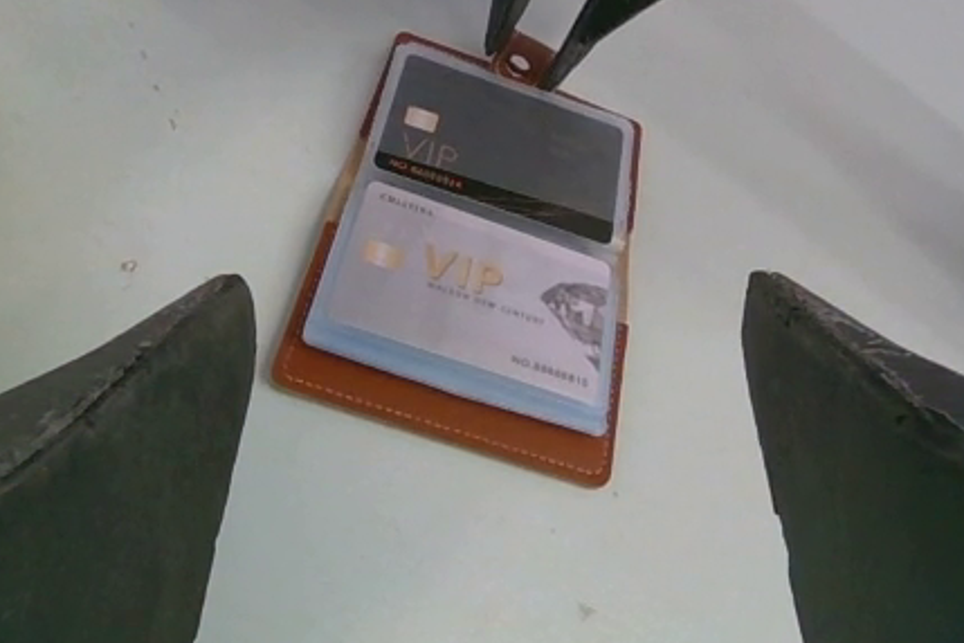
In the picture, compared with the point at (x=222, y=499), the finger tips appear higher.
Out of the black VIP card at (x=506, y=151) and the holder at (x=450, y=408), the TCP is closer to the holder.
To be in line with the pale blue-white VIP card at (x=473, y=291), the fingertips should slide 0.009 metres to the left.
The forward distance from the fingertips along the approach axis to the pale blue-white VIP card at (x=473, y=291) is 0.085 metres.
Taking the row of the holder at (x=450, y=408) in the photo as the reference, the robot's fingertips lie above it.
